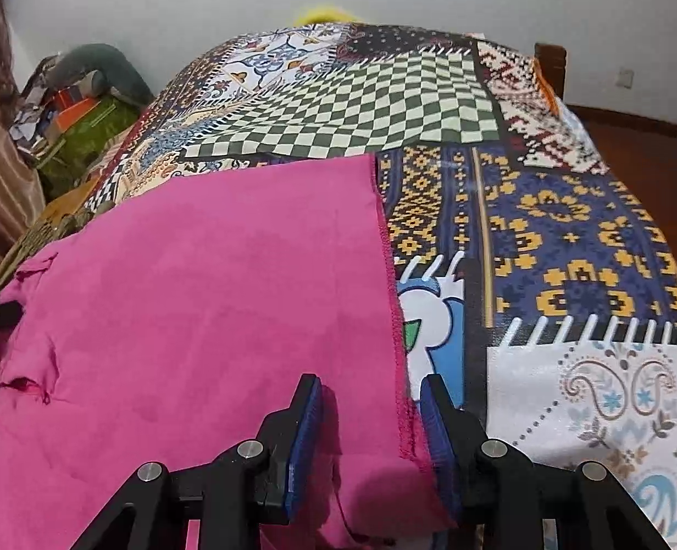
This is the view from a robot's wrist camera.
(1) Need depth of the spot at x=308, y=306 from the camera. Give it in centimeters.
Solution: The camera is 14 cm from the spot at x=308, y=306.
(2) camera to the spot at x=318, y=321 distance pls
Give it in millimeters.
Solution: Maybe 135 mm.
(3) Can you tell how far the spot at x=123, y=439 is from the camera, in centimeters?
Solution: Maybe 10 cm.
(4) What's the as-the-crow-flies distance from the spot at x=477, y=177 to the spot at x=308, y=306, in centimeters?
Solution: It's about 13 cm.
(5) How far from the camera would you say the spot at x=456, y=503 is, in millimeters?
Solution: 57 mm from the camera.
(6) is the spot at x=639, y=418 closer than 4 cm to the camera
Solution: No
